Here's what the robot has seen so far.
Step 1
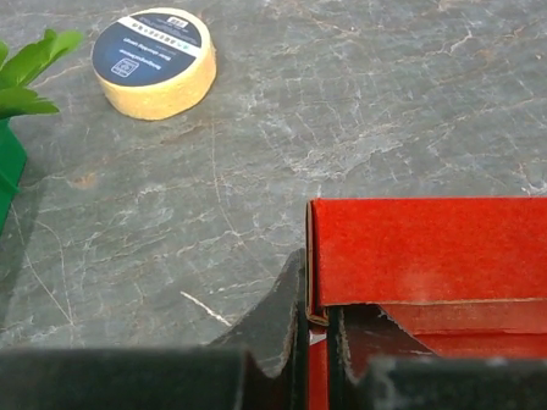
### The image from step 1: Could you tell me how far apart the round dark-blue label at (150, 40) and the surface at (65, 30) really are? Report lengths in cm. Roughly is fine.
approximately 14 centimetres

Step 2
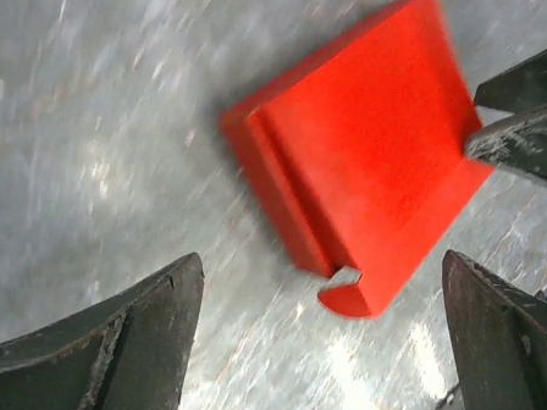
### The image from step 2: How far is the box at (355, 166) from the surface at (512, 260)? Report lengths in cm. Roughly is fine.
approximately 22 centimetres

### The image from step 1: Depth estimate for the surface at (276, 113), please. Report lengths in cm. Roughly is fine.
approximately 43 centimetres

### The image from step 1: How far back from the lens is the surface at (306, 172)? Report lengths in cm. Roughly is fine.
approximately 39 centimetres

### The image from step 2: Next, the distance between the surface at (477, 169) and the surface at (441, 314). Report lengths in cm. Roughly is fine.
approximately 11 centimetres

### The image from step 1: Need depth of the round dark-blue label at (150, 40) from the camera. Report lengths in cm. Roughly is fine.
approximately 43 centimetres

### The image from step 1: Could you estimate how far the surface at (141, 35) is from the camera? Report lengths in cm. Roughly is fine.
approximately 44 centimetres

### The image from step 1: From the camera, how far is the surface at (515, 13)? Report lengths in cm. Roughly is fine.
approximately 48 centimetres

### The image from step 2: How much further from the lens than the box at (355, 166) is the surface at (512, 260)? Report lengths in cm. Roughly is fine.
approximately 15 centimetres

